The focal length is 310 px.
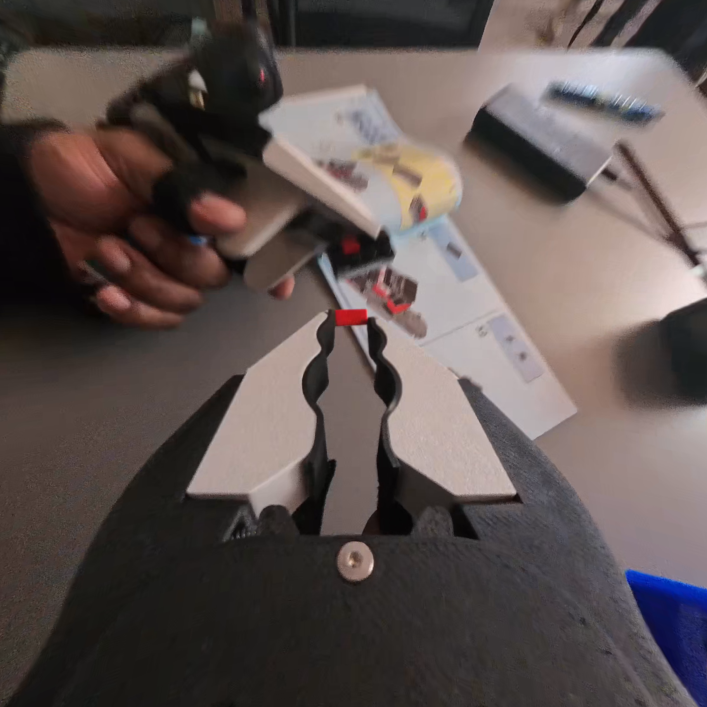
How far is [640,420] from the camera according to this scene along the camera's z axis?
0.240m

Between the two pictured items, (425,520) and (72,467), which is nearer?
(425,520)

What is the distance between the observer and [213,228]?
14.3 centimetres

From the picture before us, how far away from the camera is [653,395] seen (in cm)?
24.8

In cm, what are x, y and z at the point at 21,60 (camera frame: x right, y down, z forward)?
(-29.3, -25.9, 27.2)

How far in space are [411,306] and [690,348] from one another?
222 millimetres

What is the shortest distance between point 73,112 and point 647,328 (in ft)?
1.720

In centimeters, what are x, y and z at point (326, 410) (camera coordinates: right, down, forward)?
(-1.9, 3.9, 21.3)

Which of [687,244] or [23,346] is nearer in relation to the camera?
[23,346]

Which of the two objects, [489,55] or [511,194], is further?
[489,55]

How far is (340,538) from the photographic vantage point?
0.054m

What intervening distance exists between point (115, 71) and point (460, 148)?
12.99 inches

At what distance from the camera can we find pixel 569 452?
22.4cm

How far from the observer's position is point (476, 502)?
0.065 meters

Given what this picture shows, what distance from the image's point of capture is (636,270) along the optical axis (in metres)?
0.287

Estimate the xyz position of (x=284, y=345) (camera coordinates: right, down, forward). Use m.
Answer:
(-0.024, -0.003, 0.110)

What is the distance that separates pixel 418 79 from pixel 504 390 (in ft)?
1.126

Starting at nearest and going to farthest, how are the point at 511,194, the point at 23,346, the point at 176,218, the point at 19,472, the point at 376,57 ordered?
the point at 176,218, the point at 19,472, the point at 23,346, the point at 511,194, the point at 376,57

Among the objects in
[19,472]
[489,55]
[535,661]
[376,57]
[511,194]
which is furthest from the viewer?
[489,55]

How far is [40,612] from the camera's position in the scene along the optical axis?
16.3cm

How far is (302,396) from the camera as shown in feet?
0.288

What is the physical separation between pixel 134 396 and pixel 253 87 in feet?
0.717

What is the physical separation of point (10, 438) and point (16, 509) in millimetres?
40
